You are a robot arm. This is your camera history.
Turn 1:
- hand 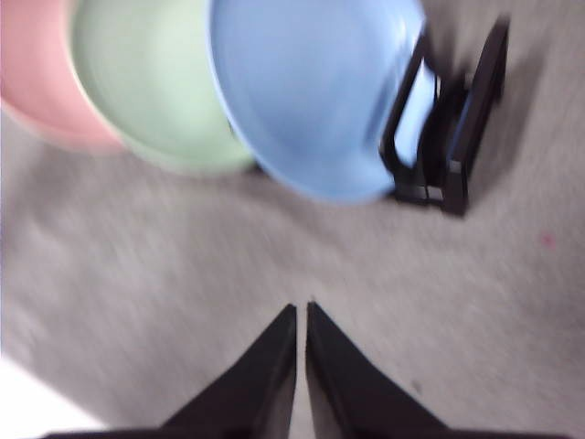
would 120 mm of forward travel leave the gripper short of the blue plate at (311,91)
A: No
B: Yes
B
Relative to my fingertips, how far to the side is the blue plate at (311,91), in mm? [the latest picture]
Right 8 mm.
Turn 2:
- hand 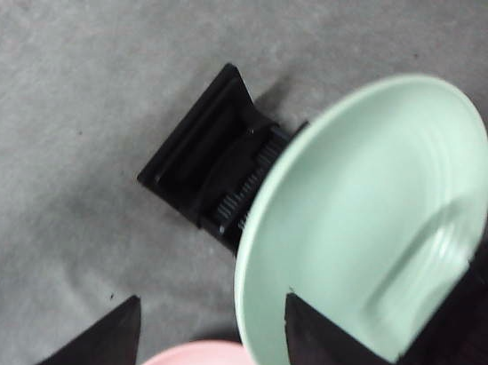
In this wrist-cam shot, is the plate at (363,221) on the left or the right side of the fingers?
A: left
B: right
B
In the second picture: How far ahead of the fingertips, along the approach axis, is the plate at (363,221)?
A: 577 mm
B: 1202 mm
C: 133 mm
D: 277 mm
C
